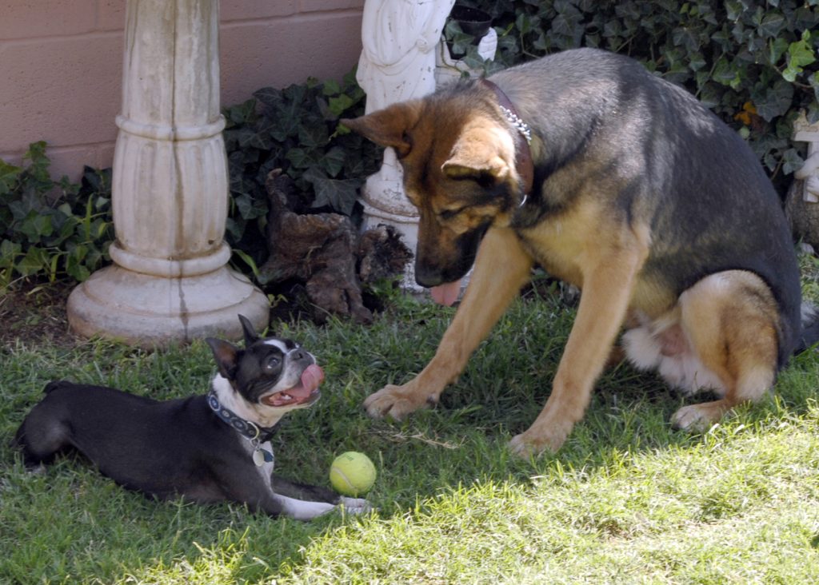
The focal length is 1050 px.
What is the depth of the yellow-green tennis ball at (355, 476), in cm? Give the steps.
Opposite edges: (329, 473), (376, 473)
Actual size ≈ 16.8 cm
Apparent size = 376 − 329 = 47 px
Distance = focal length × actual size / apparent size = 1050 × 16.8 / 47 = 375.3 cm
